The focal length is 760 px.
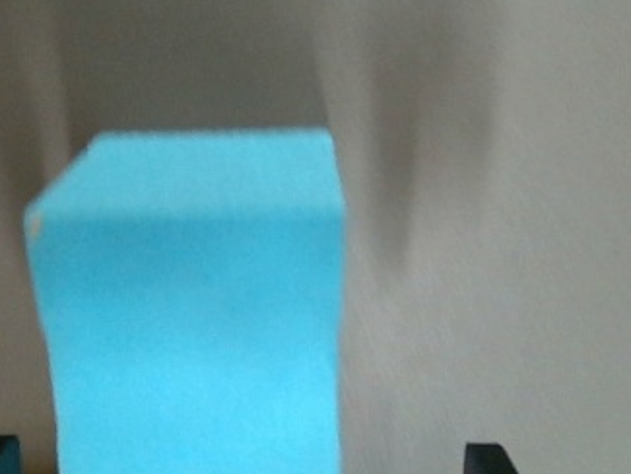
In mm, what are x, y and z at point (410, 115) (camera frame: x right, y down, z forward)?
(24, -31, 190)

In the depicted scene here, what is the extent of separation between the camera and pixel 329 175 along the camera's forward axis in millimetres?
154

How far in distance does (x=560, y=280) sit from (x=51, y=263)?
0.444ft

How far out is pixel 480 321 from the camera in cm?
21.1

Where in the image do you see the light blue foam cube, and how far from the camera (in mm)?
[193, 315], 139 mm

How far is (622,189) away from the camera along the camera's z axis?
19.8 centimetres

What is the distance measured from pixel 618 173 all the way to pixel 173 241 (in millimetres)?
122

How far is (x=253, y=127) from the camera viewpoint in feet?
0.62

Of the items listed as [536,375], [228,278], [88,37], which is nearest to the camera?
[228,278]

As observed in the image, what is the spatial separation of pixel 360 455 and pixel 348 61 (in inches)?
4.55

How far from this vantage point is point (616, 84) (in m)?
0.19

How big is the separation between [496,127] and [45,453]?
0.526 feet

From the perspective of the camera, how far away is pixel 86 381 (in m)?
0.14

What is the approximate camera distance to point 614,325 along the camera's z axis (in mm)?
212

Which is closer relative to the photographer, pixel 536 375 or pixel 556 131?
pixel 556 131

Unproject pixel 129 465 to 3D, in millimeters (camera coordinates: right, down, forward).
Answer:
(-37, 46, 152)

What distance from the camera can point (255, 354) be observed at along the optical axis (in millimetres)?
143
